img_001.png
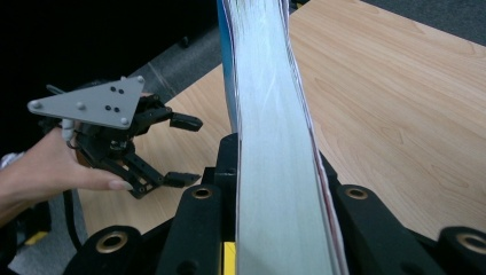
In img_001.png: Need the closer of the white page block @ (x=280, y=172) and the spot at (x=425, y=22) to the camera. the white page block @ (x=280, y=172)
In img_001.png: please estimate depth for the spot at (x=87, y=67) 121.3 cm
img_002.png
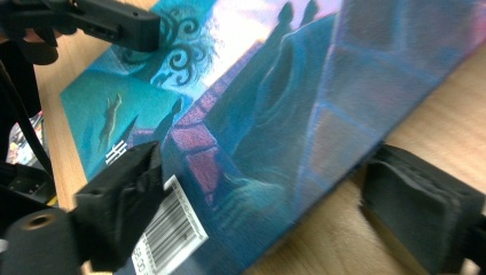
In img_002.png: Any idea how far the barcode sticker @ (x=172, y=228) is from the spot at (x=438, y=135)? 11.2 cm
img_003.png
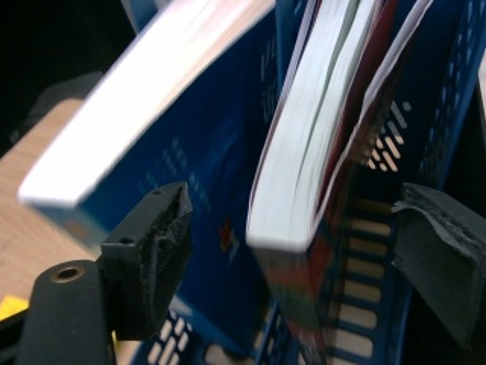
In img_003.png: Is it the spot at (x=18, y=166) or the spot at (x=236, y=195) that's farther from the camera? the spot at (x=18, y=166)
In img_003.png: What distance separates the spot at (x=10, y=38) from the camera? 137.7 cm
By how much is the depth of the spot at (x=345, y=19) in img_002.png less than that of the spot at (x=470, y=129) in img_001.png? 19.6 cm
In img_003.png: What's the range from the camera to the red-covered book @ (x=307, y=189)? 9.1 cm
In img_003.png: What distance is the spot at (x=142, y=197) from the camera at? 13.4 cm
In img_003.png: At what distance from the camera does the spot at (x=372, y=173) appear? 32.8 cm
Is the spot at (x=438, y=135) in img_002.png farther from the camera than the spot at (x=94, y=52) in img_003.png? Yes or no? no
